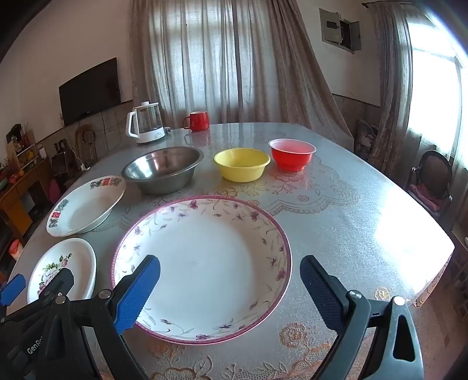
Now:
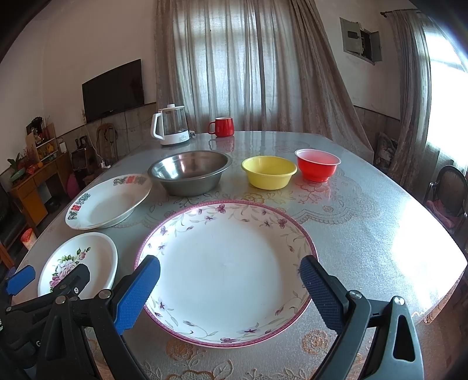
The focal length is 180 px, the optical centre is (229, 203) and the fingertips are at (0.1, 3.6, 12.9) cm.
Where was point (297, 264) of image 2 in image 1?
[270, 257]
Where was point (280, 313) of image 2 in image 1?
[254, 308]
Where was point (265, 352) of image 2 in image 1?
[242, 346]
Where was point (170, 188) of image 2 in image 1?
[144, 188]
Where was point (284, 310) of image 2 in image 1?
[258, 305]
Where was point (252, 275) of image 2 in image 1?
[225, 271]
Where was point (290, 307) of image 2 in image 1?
[263, 301]
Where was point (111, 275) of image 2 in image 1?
[91, 279]
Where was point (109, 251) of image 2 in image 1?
[88, 256]
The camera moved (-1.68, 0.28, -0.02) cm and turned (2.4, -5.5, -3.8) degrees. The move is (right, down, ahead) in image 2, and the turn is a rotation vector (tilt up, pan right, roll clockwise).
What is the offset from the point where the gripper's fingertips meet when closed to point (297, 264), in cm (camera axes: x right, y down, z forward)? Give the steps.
In image 1: (270, 257)
Lens distortion: too large to triangulate
Depth by eye ≈ 18.7 cm
Right of the camera ≈ 7.7 cm
Down from the camera ≈ 6.9 cm
From the fingertips = (right, down, depth) − fingertips = (7.7, 6.9, 18.7) − (0.1, 3.6, 12.9) = (7.6, 3.3, 5.8) cm
If I closed now, would that point be between the fingertips? no
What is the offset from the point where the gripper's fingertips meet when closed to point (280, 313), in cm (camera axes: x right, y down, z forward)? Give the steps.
In image 1: (254, 308)
Lens distortion: too large to triangulate
Depth by eye ≈ 13.8 cm
Right of the camera ≈ 4.7 cm
Down from the camera ≈ 10.0 cm
From the fingertips = (right, down, depth) − fingertips = (4.7, 10.0, 13.8) − (0.1, 3.6, 12.9) = (4.6, 6.4, 0.9) cm
If I closed now, would that point be between the fingertips? no
